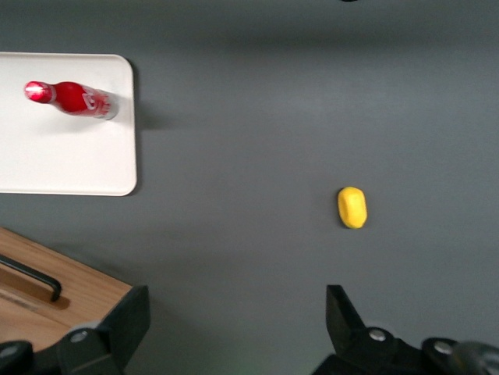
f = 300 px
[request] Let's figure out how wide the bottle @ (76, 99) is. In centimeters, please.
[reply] ~4.8 cm
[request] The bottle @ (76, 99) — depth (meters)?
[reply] ~0.451 m
